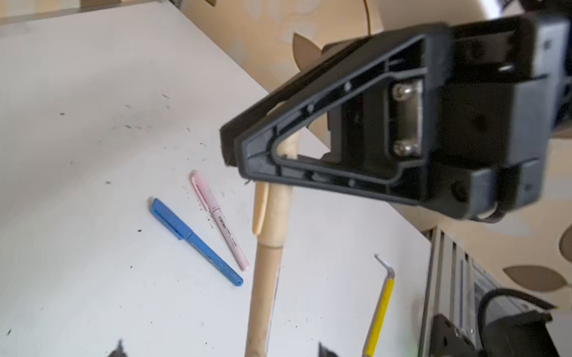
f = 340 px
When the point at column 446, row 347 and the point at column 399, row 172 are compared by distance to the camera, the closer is the point at column 399, row 172.
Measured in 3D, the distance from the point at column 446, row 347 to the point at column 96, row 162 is 53.0 cm.
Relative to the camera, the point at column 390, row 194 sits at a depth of 14.6 cm.
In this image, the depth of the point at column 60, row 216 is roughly 30.4 cm.
